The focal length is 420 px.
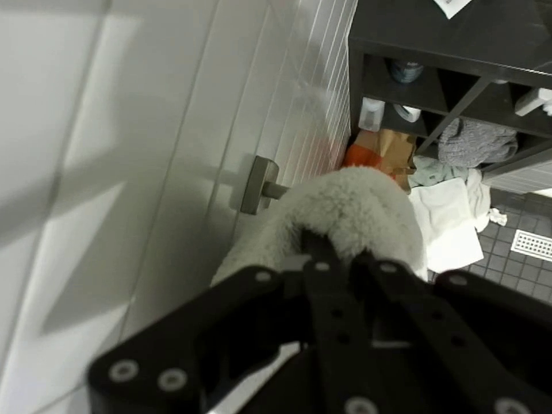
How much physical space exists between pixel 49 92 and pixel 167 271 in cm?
14.0

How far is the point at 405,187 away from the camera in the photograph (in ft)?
4.37

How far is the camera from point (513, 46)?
642mm

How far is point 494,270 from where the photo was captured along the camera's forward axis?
58.13 inches

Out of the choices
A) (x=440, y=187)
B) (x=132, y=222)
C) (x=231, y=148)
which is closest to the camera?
(x=132, y=222)

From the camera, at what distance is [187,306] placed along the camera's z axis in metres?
0.11

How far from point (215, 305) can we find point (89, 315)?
0.10 meters

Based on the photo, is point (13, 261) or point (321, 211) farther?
point (321, 211)

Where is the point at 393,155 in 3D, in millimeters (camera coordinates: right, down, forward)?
(356, -156, 1298)

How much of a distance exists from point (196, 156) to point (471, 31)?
58.8 cm

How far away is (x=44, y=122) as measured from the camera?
12.5 cm

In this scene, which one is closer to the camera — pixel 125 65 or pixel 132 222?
pixel 125 65

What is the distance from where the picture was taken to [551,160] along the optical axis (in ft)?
3.05

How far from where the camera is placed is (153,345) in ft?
0.30

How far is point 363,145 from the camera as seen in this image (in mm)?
1346

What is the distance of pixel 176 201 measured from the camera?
0.760ft

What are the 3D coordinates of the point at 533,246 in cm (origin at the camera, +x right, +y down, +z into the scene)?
(84.7, 13.2, 142.7)

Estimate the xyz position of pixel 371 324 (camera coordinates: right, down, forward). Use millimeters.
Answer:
(29, 36, 131)

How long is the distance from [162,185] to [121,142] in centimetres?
4.7

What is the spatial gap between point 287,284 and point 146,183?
0.324ft

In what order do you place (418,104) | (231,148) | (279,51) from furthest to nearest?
(418,104) → (279,51) → (231,148)

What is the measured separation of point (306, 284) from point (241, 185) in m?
0.23

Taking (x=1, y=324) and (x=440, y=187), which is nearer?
(x=1, y=324)
